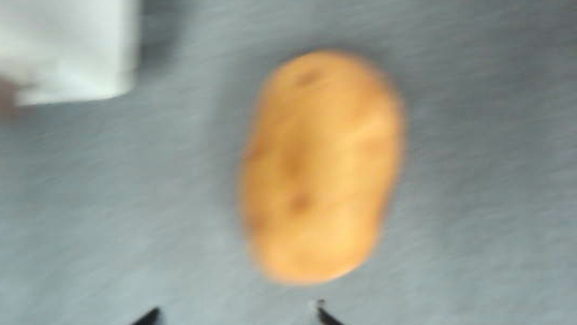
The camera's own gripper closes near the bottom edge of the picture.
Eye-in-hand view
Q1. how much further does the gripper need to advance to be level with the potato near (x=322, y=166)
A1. 6.7 centimetres or so.

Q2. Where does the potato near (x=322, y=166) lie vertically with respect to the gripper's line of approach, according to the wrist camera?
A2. Just 2.6 centimetres up.

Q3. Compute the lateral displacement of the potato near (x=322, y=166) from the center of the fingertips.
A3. It comes to 3.1 centimetres to the right.

